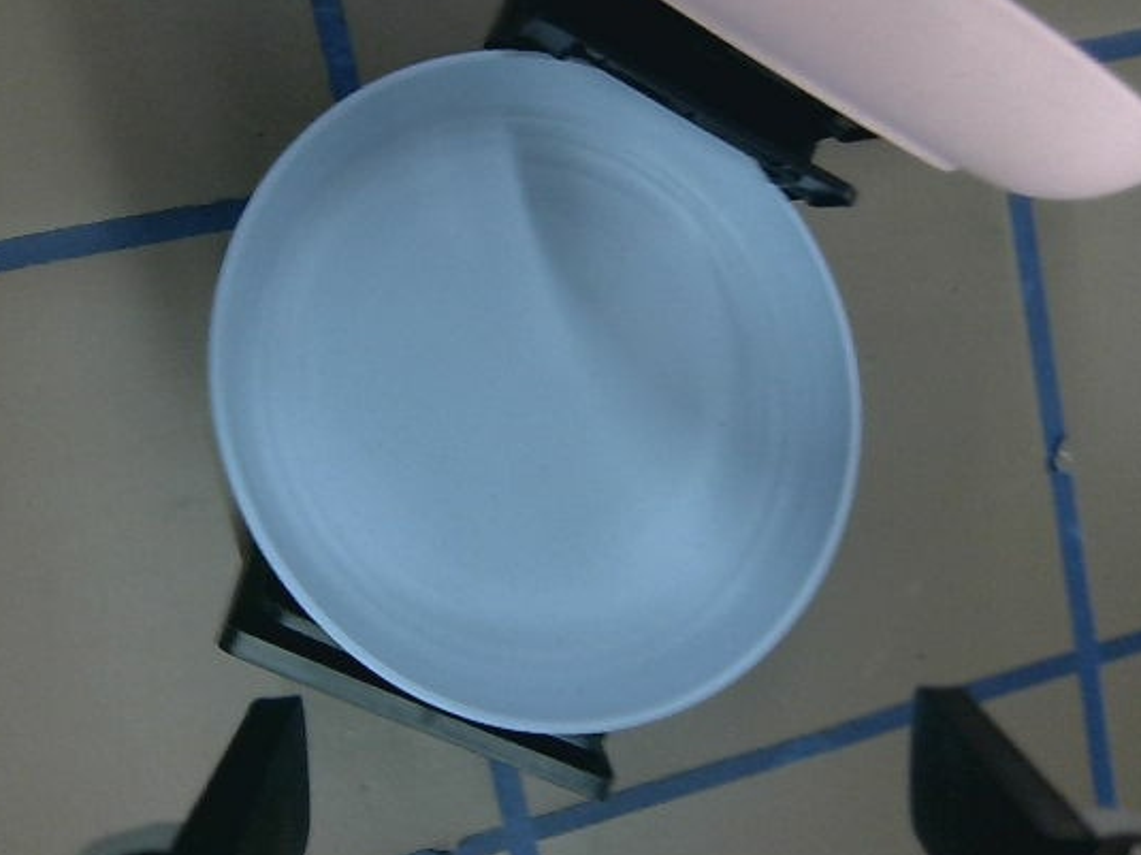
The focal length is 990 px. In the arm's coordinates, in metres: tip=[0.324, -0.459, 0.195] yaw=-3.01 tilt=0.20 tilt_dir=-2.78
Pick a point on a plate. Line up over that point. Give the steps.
Plate: at (534, 389)
Where the gripper would land: (470, 509)
Gap right in the picture ≈ 0.023 m
Gap up in the picture ≈ 0.037 m
Picture right, in the arm's axes = (cos(yaw), sin(yaw)) = (cos(-3.01), sin(-3.01)) = (-0.991, -0.131)
Picture up, in the arm's axes = (-sin(yaw), cos(yaw)) = (0.131, -0.991)
Move = gap right × picture right + gap up × picture up = 0.023 × (-0.991, -0.131) + 0.037 × (0.131, -0.991) = (-0.018, -0.040) m
Target = tip + move = (0.324, -0.459) + (-0.018, -0.040) = (0.306, -0.499) m
Length of the move = √((-0.018)² + (-0.040)²) = 0.044 m
Already lined up (within 0.02 m)? 0.044 ≥ 0.02, so no
